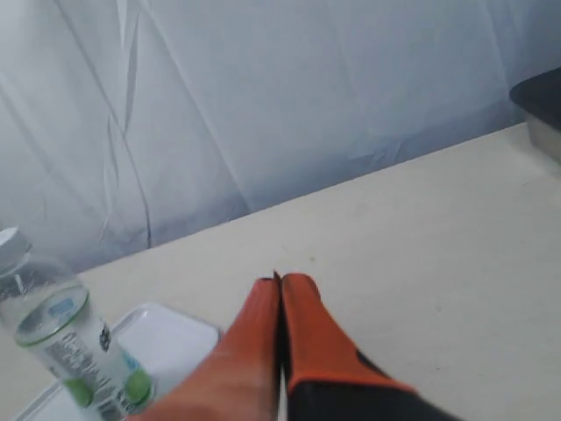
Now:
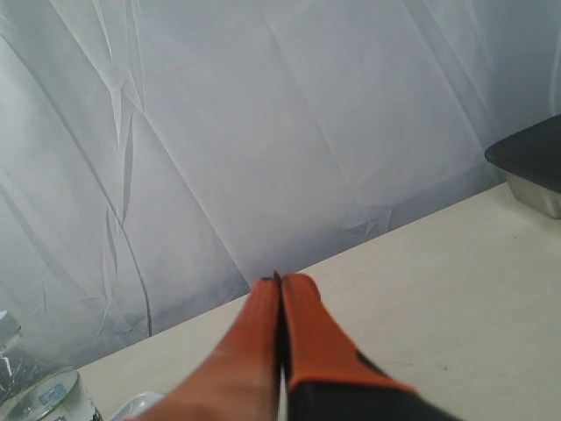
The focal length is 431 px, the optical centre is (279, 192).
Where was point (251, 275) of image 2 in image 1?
[252, 200]
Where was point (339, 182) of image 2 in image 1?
[351, 111]
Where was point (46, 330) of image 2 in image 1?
[47, 234]
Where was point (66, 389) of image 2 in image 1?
[76, 307]
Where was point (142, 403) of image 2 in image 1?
[145, 313]
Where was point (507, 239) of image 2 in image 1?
[519, 185]
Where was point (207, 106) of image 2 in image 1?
[217, 15]
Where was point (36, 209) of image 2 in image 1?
[33, 114]
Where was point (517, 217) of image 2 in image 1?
[532, 163]
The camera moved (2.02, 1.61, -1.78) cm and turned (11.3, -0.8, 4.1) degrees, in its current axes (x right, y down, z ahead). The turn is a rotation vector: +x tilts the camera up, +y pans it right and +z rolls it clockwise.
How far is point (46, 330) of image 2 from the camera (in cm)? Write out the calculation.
Same point in image 1: (47, 234)
Lens distortion: small
Corrected for the turn = (47, 234) rotated by (-11.3, 0.8, -4.1) degrees = (52, 339)
Shift in y = 339 − 330 = 9 px, too small to triangulate
Depth ≈ 85.6 cm
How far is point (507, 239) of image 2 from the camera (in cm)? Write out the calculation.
Same point in image 1: (519, 185)
Lens distortion: small
Corrected for the turn = (519, 185) rotated by (-11.3, 0.8, -4.1) degrees = (532, 253)
Shift in x = 532 − 507 = 25 px
Pixels from centre = 532 − 279 = 253 px
Depth = (focal length × move right − pixels from centre × move ahead) / shift = (431 × 2.02 − 253 × (-1.78)) / 25 = (870.62 − (-450.34)) / 25 = 1320.96 / 25 = 52.8 cm
